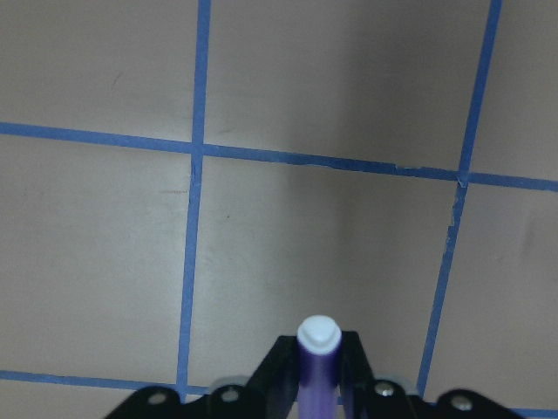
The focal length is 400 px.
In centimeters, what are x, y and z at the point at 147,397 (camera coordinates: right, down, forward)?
(-3.4, 4.7, 10.3)

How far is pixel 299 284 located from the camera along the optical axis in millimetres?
384

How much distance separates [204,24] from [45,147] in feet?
0.564

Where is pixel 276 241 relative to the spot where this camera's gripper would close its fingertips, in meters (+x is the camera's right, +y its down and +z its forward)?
(-0.017, -0.029, 0.214)

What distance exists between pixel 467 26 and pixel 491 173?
0.129 metres

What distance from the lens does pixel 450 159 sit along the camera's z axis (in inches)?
14.32

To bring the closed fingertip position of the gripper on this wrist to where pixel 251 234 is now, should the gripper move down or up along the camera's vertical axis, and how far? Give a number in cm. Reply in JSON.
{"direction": "up", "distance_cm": 3.6}

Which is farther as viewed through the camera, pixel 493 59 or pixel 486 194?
pixel 486 194

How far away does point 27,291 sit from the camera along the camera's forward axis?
1.235 feet

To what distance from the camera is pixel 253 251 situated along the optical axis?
37.6 cm

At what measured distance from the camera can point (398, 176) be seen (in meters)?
0.365

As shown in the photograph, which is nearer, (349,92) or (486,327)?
(349,92)

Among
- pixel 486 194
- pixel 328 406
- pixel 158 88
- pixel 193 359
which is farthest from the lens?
pixel 193 359

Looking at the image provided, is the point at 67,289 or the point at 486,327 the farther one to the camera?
the point at 486,327

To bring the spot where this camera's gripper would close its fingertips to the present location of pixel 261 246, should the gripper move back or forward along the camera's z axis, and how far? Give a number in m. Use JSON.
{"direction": "forward", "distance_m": 0.215}

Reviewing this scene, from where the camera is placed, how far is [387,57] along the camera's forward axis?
13.48 inches

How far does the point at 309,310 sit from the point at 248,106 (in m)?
0.198

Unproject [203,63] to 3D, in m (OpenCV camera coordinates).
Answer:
(-0.065, -0.123, 0.338)

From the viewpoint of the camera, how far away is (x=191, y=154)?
354mm

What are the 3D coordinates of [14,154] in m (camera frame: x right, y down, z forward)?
(-0.231, -0.049, 0.348)

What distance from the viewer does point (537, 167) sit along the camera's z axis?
36.8 cm

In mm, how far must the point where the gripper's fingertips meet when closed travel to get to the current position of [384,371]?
285

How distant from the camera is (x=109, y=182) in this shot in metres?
0.357

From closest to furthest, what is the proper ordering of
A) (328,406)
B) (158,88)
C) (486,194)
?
(328,406)
(158,88)
(486,194)

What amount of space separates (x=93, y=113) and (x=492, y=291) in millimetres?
402

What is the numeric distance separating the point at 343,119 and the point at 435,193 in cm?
10.9

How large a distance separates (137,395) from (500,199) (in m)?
0.366
